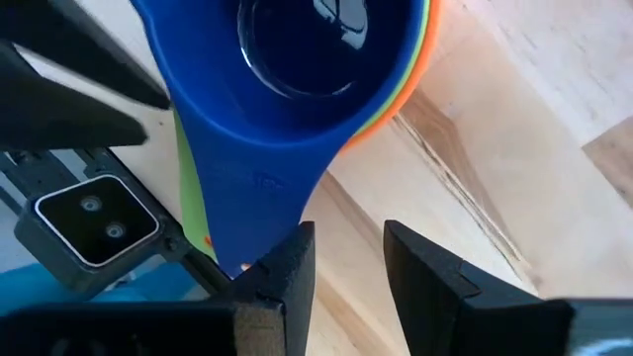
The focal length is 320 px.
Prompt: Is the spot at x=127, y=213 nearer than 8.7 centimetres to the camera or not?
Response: No

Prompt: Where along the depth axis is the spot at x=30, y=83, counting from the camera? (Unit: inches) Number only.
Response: 3.7

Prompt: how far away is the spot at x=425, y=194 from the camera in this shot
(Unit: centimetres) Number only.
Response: 14.9

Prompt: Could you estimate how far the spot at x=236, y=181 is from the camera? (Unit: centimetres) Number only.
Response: 10.2

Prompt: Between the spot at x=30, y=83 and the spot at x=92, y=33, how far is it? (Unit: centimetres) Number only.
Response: 3.0

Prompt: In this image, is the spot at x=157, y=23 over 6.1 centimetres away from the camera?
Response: Yes

